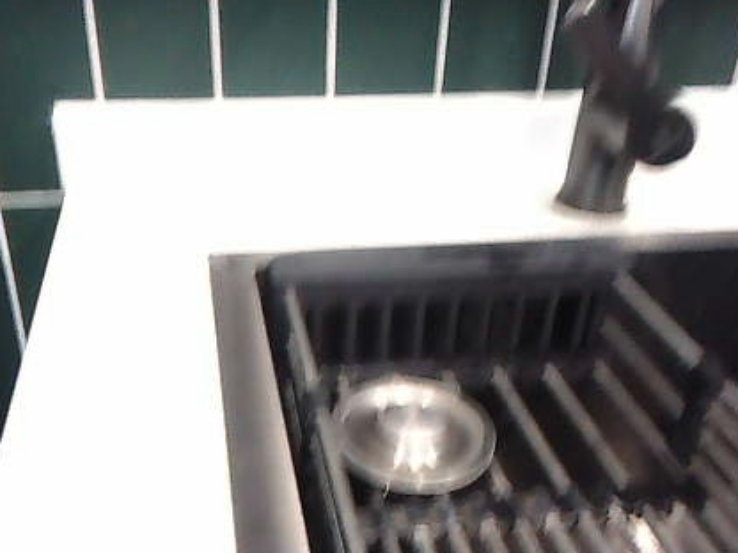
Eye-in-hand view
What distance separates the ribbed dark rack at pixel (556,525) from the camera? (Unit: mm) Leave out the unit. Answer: 382
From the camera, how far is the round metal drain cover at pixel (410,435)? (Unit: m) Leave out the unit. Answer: 0.407
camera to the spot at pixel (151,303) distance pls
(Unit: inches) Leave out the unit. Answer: 16.0
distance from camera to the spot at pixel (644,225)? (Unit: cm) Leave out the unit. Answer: 53.4
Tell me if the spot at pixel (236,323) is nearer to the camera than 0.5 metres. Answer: yep
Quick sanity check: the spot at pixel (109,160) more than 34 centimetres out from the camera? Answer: yep
